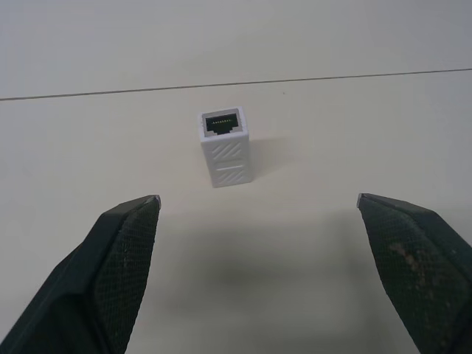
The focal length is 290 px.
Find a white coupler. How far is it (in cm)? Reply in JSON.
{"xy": [223, 147], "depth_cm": 12.4}
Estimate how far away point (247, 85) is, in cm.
19.3
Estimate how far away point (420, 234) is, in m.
0.067
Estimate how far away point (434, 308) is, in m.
0.063
